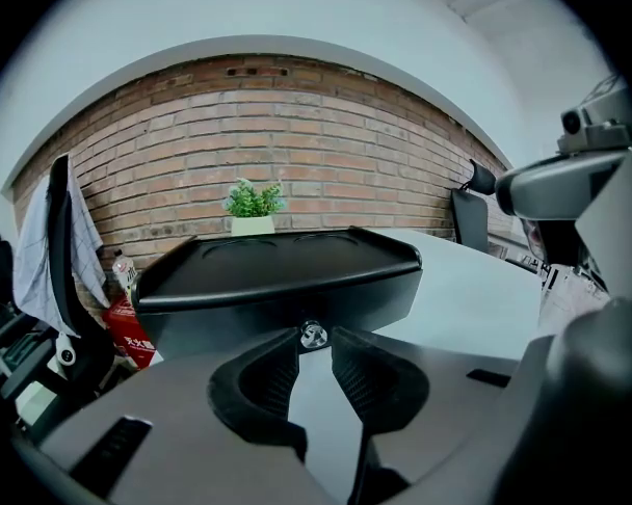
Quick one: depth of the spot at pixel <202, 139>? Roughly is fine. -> 40 cm
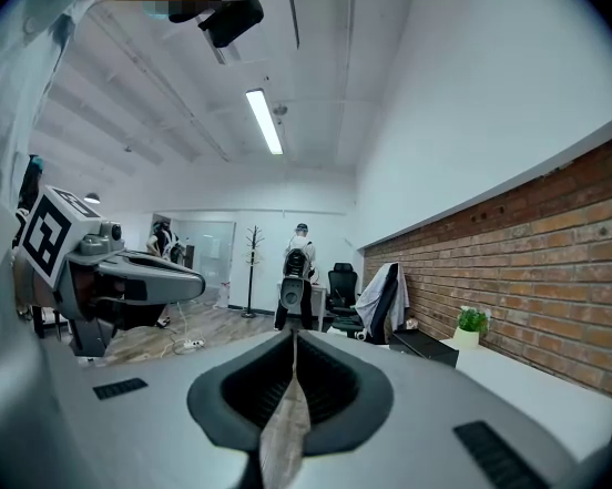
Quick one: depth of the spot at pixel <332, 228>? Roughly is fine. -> 323 cm
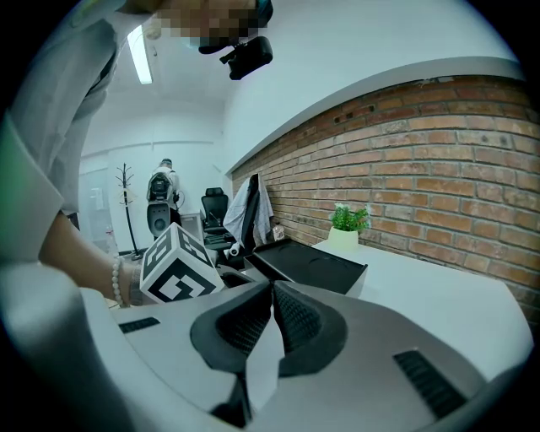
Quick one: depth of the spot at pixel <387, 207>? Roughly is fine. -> 42 cm
